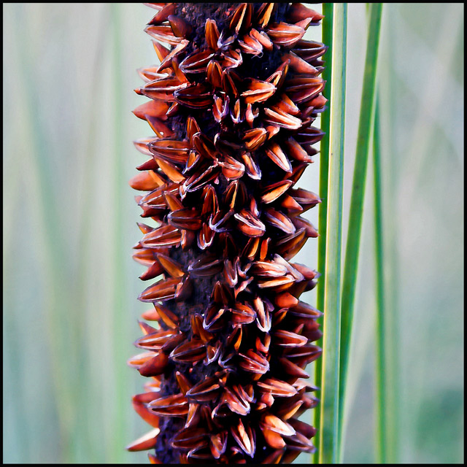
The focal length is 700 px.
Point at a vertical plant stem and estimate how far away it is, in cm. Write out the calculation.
Location: (333, 241)
Edge pixels: (326, 460), (341, 4)
Size in pixels = sqrt((341 - 326)^2 + (460 - 4)^2) = 456 px
Physical size: about 12.7 cm
Distance = focal length * physical size / size in pixels = 700 * 12.7 / 456 = 19.5 cm
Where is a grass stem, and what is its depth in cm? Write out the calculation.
Location: (357, 200)
Edge pixels: (342, 437), (375, 3)
Size in pixels = sqrt((375 - 342)^2 + (437 - 3)^2) = 435 px
Physical size: about 12.9 cm
Distance = focal length * physical size / size in pixels = 700 * 12.9 / 435 = 20.8 cm
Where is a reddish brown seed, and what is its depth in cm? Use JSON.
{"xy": [285, 34], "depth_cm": 18.8}
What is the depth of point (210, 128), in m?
0.192
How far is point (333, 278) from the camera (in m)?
0.195
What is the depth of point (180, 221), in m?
0.190
